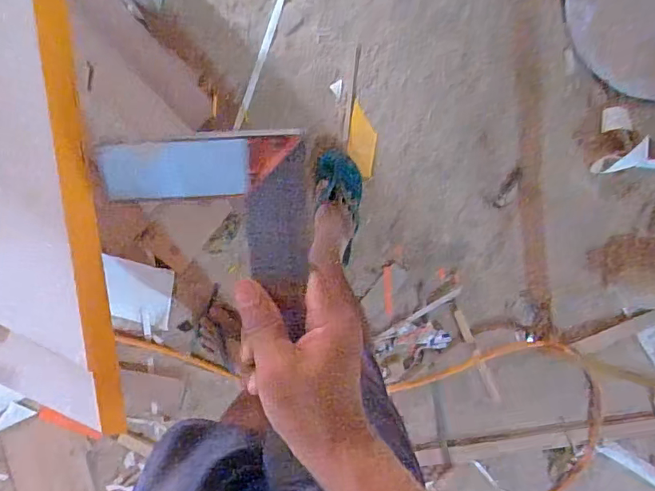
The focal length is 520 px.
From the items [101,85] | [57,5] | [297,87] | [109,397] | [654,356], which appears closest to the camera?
[57,5]

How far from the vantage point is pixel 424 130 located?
3.929ft

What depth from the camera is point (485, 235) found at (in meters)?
1.244

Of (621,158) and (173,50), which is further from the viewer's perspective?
(621,158)

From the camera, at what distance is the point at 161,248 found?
3.682 feet

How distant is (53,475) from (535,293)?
1.227m

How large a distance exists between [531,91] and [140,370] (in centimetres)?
113.1

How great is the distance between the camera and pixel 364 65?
3.715 feet

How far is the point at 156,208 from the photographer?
1.090 m

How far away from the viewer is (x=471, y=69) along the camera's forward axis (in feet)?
3.861

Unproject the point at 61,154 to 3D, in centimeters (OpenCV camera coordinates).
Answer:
(-15.8, -5.4, 29.4)

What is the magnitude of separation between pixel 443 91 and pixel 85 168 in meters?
1.007

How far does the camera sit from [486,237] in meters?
1.244

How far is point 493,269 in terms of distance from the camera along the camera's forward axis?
4.101 feet

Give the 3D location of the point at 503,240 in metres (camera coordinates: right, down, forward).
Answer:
(0.405, -0.011, 1.248)

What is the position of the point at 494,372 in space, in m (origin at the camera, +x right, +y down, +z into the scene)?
(0.400, 0.308, 1.300)

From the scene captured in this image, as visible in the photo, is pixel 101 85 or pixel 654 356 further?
pixel 654 356

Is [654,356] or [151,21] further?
[654,356]

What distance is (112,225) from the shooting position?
108.8cm

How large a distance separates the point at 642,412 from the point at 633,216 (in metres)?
0.478

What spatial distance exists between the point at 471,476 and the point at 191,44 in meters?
1.194

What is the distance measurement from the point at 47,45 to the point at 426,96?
0.995m

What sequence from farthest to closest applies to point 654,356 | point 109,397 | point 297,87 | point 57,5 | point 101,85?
point 654,356 → point 297,87 → point 101,85 → point 109,397 → point 57,5
